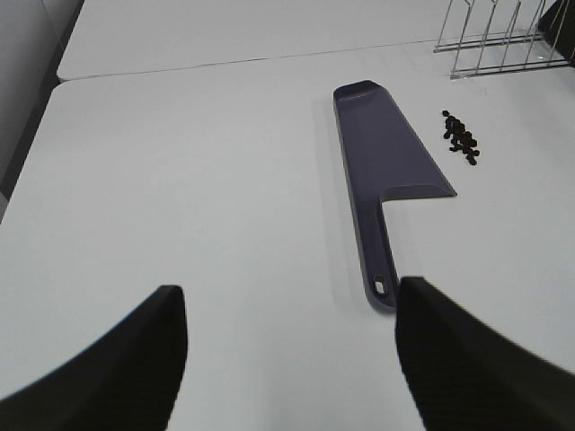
### Which one is closer up, pixel 163,18 or pixel 488,26? Tell me briefly.
Pixel 488,26, it seems.

### Find the depth of the beans. Tell me briefly. It may not be in the frame, in which case answer 'not visible'.
The camera is 55.1 centimeters from the beans.

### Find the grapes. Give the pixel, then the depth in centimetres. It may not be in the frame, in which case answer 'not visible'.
not visible

